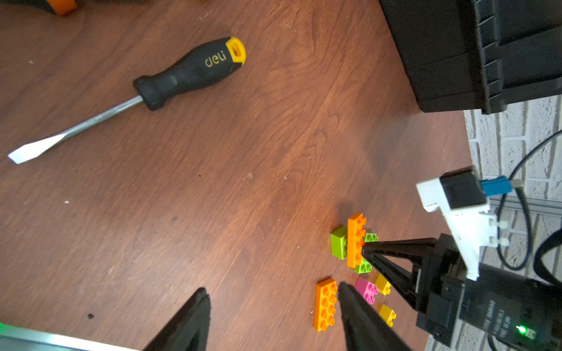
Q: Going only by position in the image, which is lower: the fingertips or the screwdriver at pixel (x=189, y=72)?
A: In the image, the fingertips appear lower than the screwdriver at pixel (x=189, y=72).
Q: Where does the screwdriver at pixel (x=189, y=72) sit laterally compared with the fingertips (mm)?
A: I'd say 65 millimeters left.
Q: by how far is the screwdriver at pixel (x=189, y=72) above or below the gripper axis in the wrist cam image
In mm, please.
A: The screwdriver at pixel (x=189, y=72) is 88 millimeters up.
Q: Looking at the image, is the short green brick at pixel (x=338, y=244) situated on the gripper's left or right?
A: Right.
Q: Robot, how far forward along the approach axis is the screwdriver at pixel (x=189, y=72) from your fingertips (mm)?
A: 101 millimeters more.
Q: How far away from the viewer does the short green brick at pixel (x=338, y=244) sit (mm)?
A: Depth: 279 millimeters.
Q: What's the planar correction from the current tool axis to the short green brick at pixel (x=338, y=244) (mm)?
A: You'd move 87 millimeters right and 116 millimeters down.
